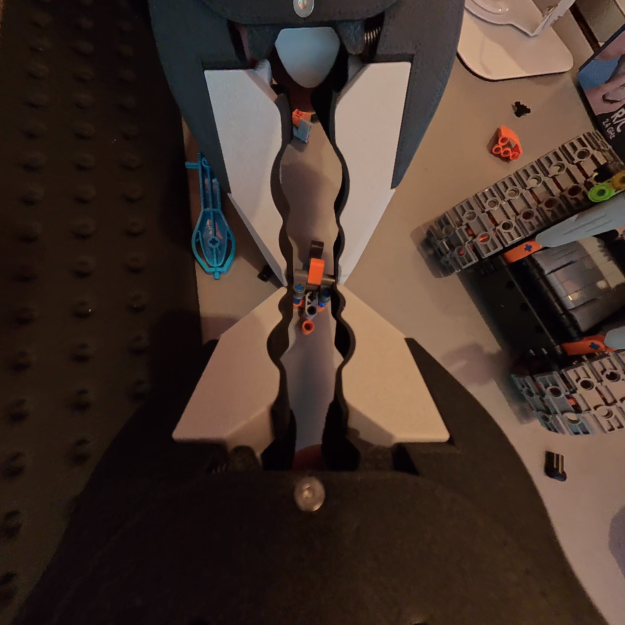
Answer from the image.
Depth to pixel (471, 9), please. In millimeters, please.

293

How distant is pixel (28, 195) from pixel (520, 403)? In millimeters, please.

325

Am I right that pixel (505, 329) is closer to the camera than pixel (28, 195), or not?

No.

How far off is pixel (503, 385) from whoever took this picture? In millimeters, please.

185

